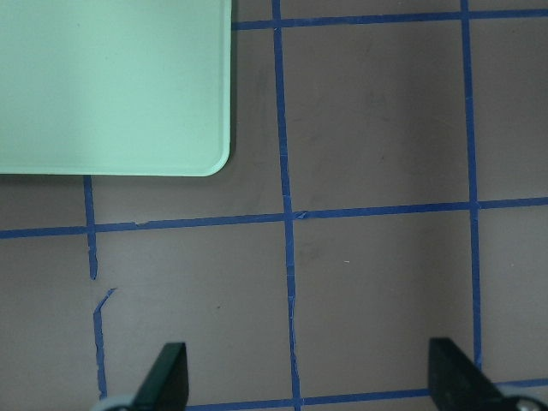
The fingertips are 0.341 m off the work surface.
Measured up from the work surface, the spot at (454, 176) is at 0.000 m.
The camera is 0.497 m above the work surface.
